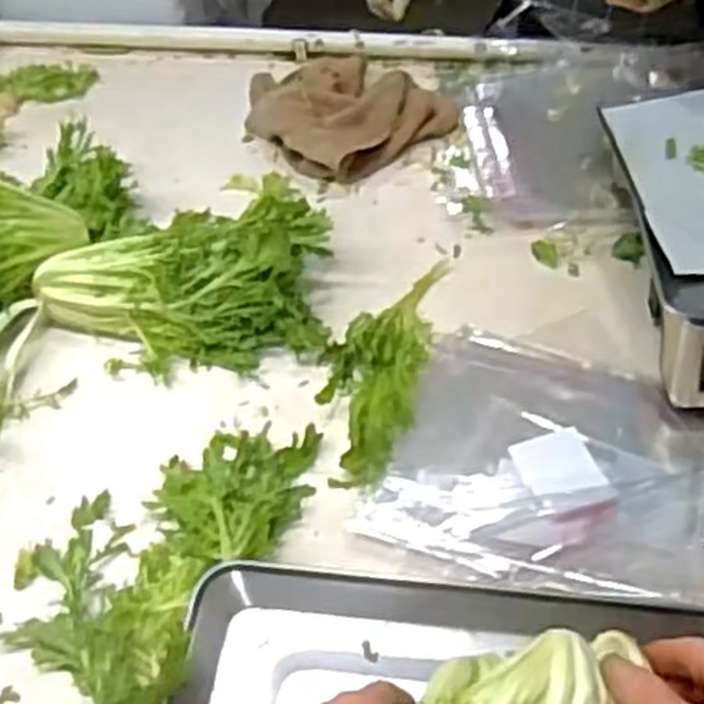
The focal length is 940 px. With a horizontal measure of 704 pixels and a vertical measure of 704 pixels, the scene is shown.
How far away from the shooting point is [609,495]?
2.344 feet

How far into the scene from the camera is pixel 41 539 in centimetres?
74.0

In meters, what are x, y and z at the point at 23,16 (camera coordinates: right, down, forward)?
(-0.394, -0.406, 1.181)

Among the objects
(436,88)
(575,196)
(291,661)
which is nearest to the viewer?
(291,661)

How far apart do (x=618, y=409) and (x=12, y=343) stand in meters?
0.522

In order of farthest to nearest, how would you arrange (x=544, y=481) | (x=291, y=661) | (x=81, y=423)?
(x=81, y=423)
(x=544, y=481)
(x=291, y=661)

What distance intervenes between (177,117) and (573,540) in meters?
0.639

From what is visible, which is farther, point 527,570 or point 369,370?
point 369,370

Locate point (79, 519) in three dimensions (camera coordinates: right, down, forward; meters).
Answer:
(-0.206, 0.127, 0.749)

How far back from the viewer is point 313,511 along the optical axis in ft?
2.419

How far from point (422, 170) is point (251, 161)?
0.181m

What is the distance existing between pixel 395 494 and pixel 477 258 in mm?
270

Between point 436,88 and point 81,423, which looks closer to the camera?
point 81,423

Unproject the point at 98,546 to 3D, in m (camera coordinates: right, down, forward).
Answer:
(-0.187, 0.145, 0.731)

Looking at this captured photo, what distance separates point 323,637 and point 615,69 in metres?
0.755

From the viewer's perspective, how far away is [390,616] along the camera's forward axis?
0.583m

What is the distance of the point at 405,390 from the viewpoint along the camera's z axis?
0.786 m

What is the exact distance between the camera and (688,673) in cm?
47.9

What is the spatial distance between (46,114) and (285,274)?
45.4 cm

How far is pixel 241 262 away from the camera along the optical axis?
0.820 metres

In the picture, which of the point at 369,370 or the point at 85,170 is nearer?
the point at 369,370

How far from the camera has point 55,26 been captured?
47.24 inches

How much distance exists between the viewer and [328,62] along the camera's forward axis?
1049 mm
